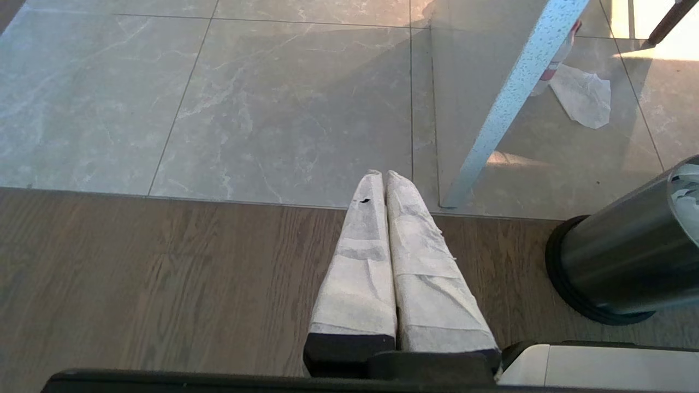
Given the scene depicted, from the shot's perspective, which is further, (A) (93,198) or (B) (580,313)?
(A) (93,198)

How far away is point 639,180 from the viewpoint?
837mm

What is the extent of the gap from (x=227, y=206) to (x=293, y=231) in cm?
16.4

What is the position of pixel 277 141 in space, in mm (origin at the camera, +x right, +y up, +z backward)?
(-176, 149, -882)

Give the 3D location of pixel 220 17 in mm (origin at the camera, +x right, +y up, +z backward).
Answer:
(-395, 569, -1087)

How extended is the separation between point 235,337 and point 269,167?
1.250 ft

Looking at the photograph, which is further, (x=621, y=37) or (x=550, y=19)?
(x=621, y=37)

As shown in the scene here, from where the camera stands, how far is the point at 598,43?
1.04 m

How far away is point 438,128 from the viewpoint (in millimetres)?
869

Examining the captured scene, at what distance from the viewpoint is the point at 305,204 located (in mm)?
806

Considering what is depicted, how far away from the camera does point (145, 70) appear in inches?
38.84

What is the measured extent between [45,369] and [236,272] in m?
0.37

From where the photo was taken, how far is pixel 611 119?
0.92 m

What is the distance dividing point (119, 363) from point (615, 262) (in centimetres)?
90.0

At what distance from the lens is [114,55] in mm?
1011

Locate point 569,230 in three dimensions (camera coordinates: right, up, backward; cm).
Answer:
(46.9, -6.0, -74.8)

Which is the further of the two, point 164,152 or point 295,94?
point 295,94

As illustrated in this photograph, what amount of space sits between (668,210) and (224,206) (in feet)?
2.58

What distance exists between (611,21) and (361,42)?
781 mm

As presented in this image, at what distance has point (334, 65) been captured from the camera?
39.38 inches

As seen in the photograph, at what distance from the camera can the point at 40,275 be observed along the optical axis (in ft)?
2.39

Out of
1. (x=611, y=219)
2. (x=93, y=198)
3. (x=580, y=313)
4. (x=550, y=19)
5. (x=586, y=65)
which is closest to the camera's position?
(x=550, y=19)

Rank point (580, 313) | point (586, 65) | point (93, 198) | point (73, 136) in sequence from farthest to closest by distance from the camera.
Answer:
point (586, 65)
point (73, 136)
point (93, 198)
point (580, 313)
